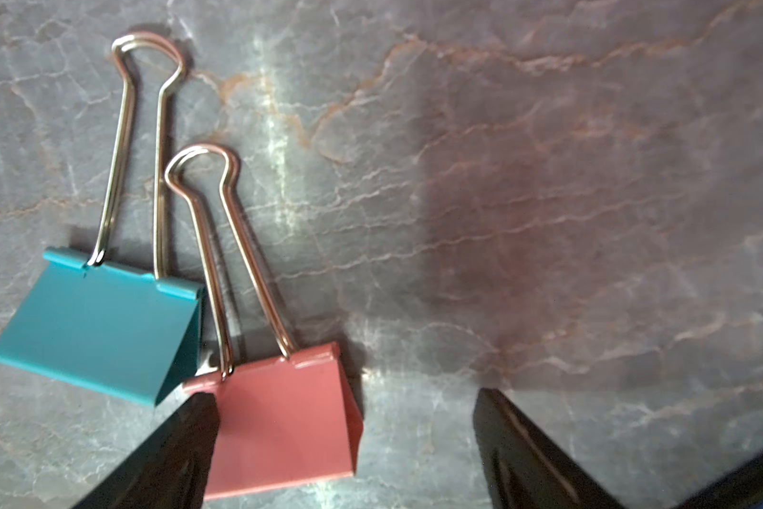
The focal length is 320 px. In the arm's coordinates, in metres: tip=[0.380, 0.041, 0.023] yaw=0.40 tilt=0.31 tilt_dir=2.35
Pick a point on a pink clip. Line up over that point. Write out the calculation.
Pink clip: pixel (286, 424)
Where the gripper would land: (343, 413)
Offset right in the picture: about -0.017 m
Offset up in the picture: about -0.004 m
Picture right, in the arm's axes = (cos(yaw), sin(yaw)) = (cos(0.40), sin(0.40)) = (0.921, 0.389)
Picture up, in the arm's axes = (-sin(yaw), cos(yaw)) = (-0.389, 0.921)
Move = offset right * picture right + offset up * picture up = -0.017 * (0.921, 0.389) + (-0.004) * (-0.389, 0.921) = (-0.014, -0.010) m
Goal = tip + move = (0.380, 0.041) + (-0.014, -0.010) = (0.366, 0.031) m
Length of the move = sqrt((-0.014)^2 + (-0.010)^2) = 0.017 m
Lined up to begin with (within 0.02 m)? 0.017 < 0.02, so yes
